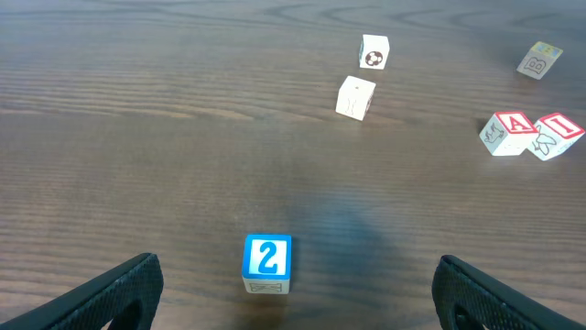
If this photo were mirrored left-to-right, would the cube at (509, 132) then appear to the right of the block at (267, 247)?
no
Is the x-value of the block at (267, 247) larger than that of the cube at (509, 132) in the image?
no
With y measured upward from the image's bottom edge, which of the block at (267, 247) or the cube at (509, 132) comes first when sorting by y ascending?
the block
